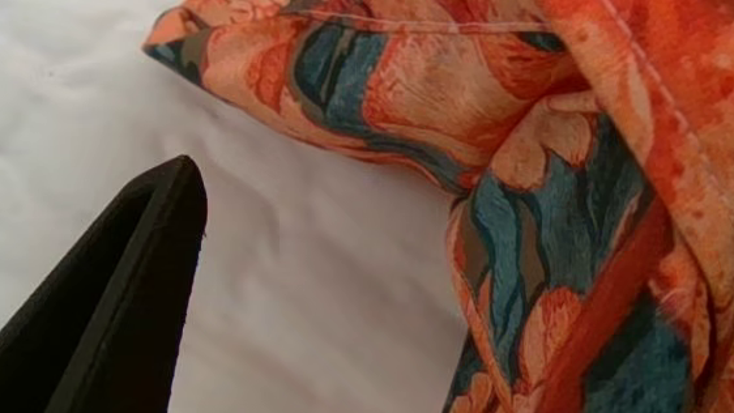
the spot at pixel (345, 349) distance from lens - 418 millimetres
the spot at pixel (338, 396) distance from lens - 411 millimetres
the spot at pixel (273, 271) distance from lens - 427 millimetres
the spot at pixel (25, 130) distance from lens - 440 millimetres
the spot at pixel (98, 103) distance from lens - 444 millimetres
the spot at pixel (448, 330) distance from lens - 419 millimetres
